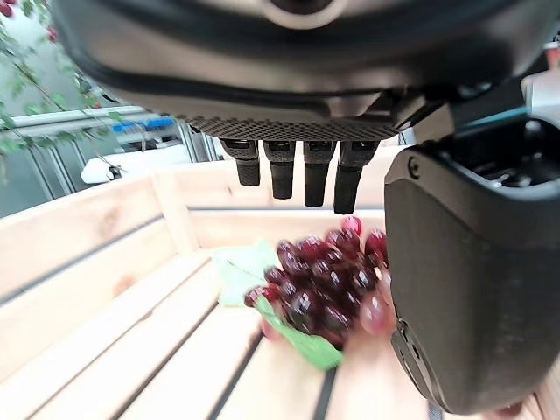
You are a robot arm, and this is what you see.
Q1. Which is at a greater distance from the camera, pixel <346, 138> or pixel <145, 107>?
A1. pixel <346, 138>

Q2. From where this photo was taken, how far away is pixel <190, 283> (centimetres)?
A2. approximately 31.0 cm

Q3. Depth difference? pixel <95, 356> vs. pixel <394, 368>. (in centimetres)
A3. approximately 5.0 cm

